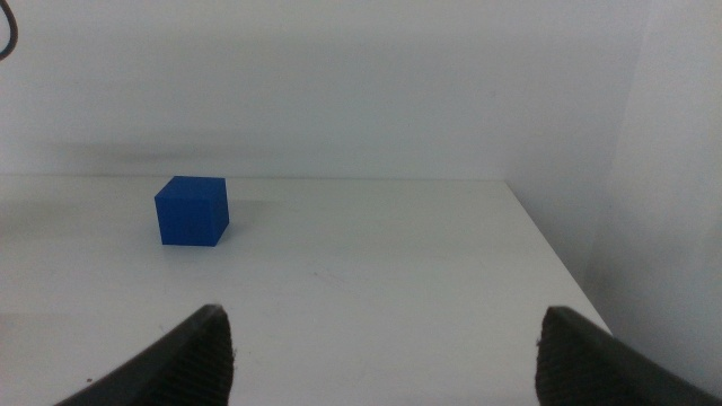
How far does the blue cube located at <193, 211> lie from the point of view of this shot (meters)? Leave out the unit.
=> 0.480
Out of pixel <62, 290> and pixel <95, 200>, which one is the farther away?
=> pixel <95, 200>
Check which of pixel <304, 265> and pixel <228, 64> is farther from the camera.
=> pixel <228, 64>
Looking at this photo, what's the depth of pixel <511, 315> (meters)? Leave out the unit.
=> 0.406
